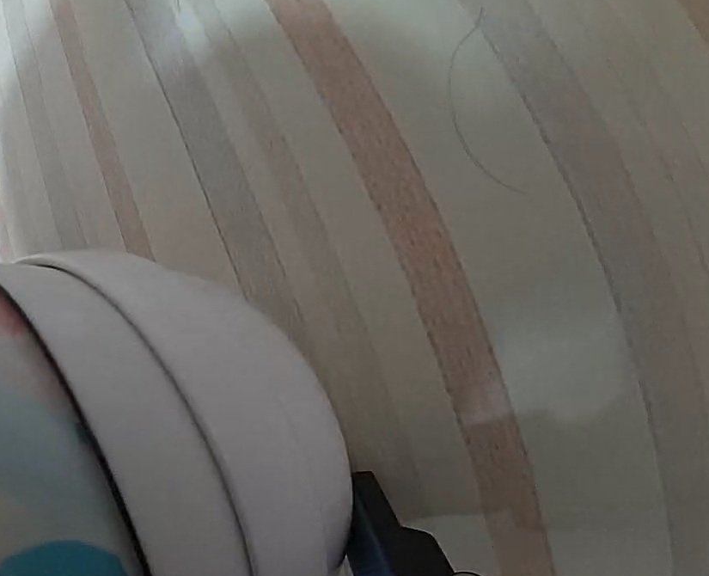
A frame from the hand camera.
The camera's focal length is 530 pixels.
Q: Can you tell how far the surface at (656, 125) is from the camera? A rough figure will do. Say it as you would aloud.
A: Eight centimetres
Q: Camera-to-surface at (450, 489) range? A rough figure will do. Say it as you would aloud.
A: Eleven centimetres
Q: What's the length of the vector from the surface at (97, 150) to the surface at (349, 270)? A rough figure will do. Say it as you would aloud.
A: Ten centimetres
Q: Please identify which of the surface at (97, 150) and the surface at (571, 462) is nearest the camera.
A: The surface at (571, 462)
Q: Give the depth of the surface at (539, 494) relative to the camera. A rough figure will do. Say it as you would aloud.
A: Ten centimetres
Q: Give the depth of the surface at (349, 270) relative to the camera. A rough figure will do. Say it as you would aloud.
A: Eleven centimetres
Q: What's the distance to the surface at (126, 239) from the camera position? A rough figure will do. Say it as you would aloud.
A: Fifteen centimetres
